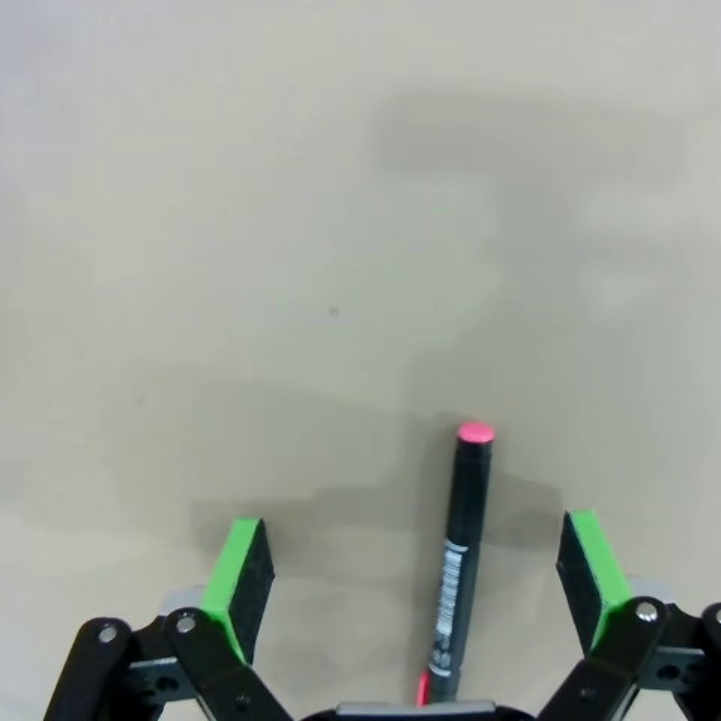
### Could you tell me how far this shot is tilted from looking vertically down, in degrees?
17

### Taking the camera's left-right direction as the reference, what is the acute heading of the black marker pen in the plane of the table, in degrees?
86

